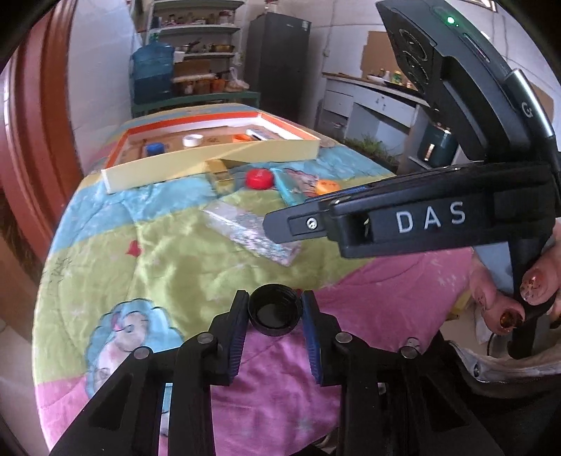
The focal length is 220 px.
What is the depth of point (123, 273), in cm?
12.8
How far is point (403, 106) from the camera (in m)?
0.927
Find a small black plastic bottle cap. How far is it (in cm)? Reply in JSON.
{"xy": [274, 310], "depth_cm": 12.0}
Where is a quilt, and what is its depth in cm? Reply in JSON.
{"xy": [168, 266], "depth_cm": 13.9}
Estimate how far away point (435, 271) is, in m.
0.163
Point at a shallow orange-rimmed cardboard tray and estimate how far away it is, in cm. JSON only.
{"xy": [210, 154], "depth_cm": 23.6}
